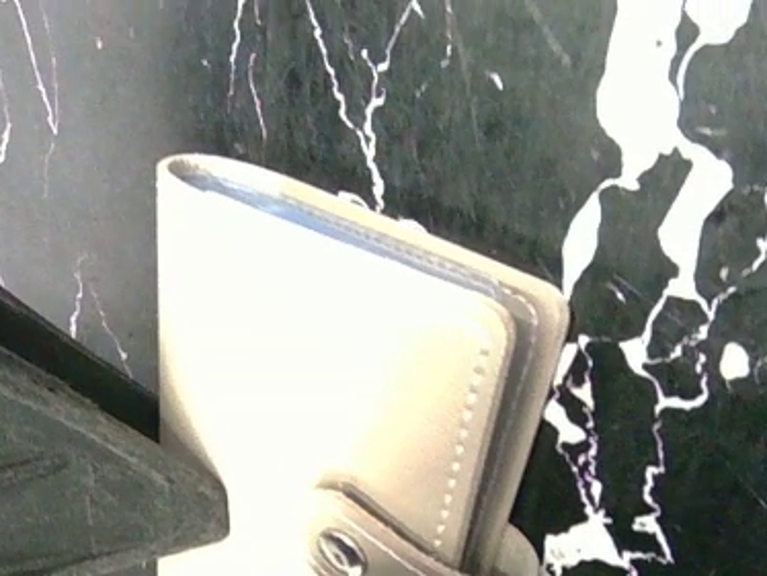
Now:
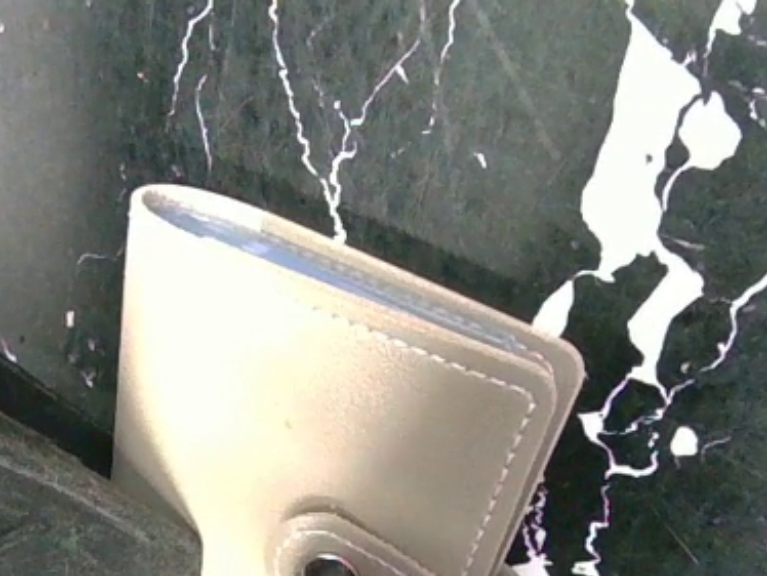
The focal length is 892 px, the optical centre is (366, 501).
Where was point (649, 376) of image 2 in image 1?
[687, 289]
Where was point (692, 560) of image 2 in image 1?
[760, 504]
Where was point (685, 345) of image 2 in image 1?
[722, 247]
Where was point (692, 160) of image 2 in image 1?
[703, 36]
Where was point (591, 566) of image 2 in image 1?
[652, 520]
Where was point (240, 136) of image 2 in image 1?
[287, 103]
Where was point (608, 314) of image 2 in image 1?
[636, 225]
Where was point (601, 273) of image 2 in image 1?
[625, 181]
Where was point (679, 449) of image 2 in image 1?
[730, 371]
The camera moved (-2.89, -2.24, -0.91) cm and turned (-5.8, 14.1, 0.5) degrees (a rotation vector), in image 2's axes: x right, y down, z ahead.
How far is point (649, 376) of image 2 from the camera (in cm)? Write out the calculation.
In image 1: (687, 289)
Lens distortion: small
Without the rotation = (687, 289) rotated by (5.8, -14.1, -0.5) degrees = (458, 203)
Disparity in x = 458 - 649 = -191 px
Pixels from centre = 458 - 366 = 92 px
Depth = (focal length · move right - pixels from centre · move ahead) / disparity = (892 · (-2.89) - 92 · (-0.91)) / (-191) = (-2577.88 - (-83.72)) / (-191) = -2494.16 / (-191) = 13.1 cm
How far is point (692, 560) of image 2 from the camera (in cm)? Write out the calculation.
In image 1: (760, 504)
Lens distortion: small
Without the rotation = (760, 504) rotated by (5.8, -14.1, -0.5) degrees = (520, 414)
Disparity in x = 520 - 692 = -172 px
Pixels from centre = 520 - 366 = 154 px
Depth = (focal length · move right - pixels from centre · move ahead) / disparity = (892 · (-2.89) - 154 · (-0.91)) / (-172) = (-2577.88 - (-140.14)) / (-172) = -2437.74 / (-172) = 14.2 cm
